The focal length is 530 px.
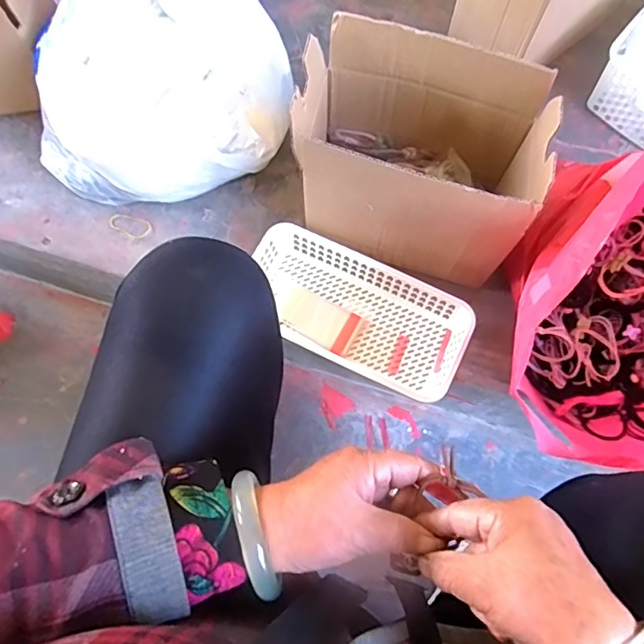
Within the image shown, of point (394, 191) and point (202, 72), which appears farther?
point (202, 72)

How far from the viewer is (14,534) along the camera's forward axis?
0.283m

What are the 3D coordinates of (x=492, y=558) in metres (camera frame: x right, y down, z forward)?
(0.088, 0.123, 0.275)

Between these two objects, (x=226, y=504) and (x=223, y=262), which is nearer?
(x=226, y=504)

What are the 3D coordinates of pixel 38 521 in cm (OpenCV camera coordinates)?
(-15.4, 10.8, 28.9)

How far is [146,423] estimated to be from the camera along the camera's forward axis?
363 mm

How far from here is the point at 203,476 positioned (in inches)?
12.93

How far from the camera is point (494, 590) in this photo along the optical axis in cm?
26.4

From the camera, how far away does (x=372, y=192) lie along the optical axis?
52.2cm

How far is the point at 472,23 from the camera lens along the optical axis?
2.395 ft

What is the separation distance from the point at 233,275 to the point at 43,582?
0.218 meters

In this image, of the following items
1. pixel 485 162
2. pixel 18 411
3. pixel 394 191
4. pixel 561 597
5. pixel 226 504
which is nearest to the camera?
pixel 561 597

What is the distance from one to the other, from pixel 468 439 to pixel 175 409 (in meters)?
0.542

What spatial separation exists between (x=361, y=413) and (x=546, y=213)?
38.1 centimetres

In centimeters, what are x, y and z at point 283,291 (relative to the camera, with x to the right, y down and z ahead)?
(-4.8, -3.8, 66.6)

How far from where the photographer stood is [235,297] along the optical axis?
387 millimetres

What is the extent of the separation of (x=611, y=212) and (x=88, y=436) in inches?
16.84

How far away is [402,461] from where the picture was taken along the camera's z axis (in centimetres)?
32.9

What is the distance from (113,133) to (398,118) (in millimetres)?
330

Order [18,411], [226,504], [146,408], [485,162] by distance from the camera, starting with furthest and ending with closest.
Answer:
[18,411]
[485,162]
[146,408]
[226,504]

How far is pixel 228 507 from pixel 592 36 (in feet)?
2.706

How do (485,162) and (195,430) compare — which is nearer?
(195,430)

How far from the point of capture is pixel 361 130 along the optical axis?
25.35 inches
